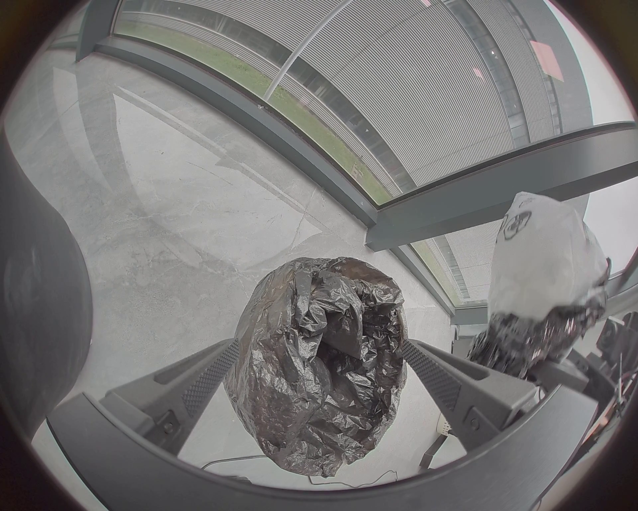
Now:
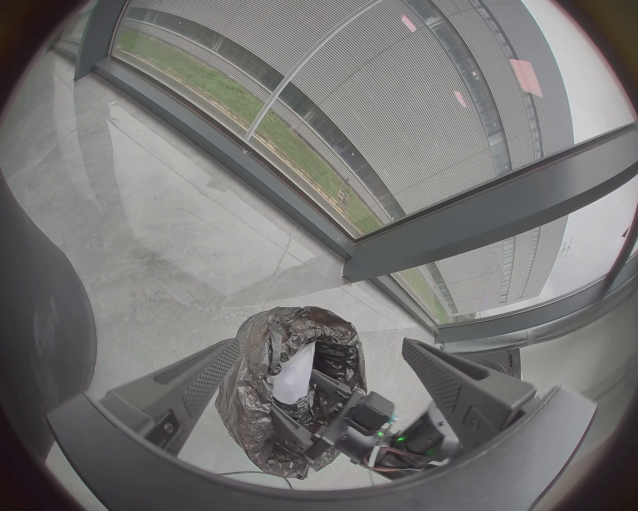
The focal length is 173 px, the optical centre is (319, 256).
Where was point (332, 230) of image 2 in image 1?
[355, 193]
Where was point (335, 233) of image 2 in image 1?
[357, 197]
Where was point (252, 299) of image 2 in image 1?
[269, 262]
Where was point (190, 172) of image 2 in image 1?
[201, 127]
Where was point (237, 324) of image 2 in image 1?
[253, 287]
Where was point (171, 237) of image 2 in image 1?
[180, 192]
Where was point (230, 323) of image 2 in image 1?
[245, 288]
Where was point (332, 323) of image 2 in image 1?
[371, 280]
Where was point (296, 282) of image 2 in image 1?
[317, 246]
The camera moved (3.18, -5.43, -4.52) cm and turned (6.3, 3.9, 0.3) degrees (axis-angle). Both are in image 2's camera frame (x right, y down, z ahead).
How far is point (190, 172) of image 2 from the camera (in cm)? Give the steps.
Same point in image 1: (201, 127)
Lens distortion: too large to triangulate
Estimated depth ≈ 36.4 cm
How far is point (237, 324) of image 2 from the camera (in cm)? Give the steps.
Same point in image 1: (253, 287)
Lens distortion: too large to triangulate
Estimated depth ≈ 37.6 cm
